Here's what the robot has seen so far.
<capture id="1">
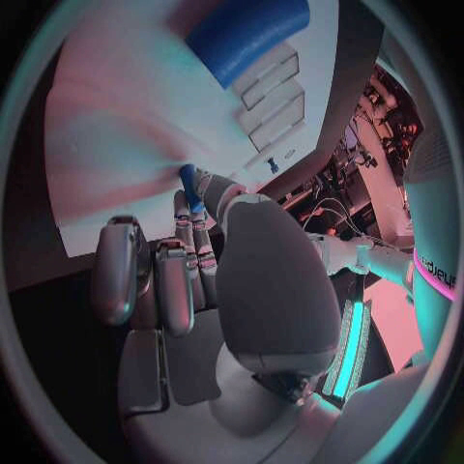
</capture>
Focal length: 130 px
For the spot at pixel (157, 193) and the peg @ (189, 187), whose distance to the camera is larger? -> the spot at pixel (157, 193)
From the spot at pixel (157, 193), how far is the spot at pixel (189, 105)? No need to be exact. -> 9 centimeters
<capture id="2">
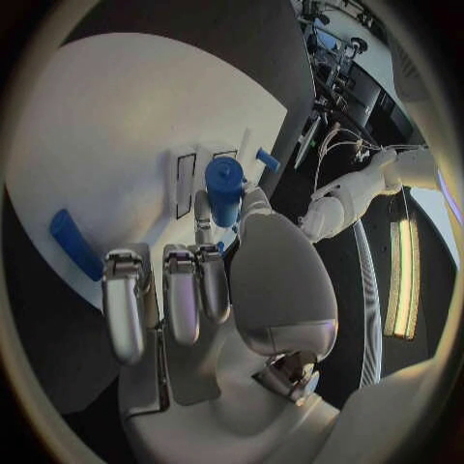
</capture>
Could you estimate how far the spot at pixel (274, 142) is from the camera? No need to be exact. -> 27 centimeters
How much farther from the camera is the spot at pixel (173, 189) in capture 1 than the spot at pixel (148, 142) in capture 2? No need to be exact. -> 8 centimeters
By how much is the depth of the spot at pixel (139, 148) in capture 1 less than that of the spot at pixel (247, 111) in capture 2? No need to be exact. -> 5 centimeters
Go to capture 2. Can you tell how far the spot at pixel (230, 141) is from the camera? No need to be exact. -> 14 centimeters
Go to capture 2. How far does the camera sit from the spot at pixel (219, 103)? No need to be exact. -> 10 centimeters
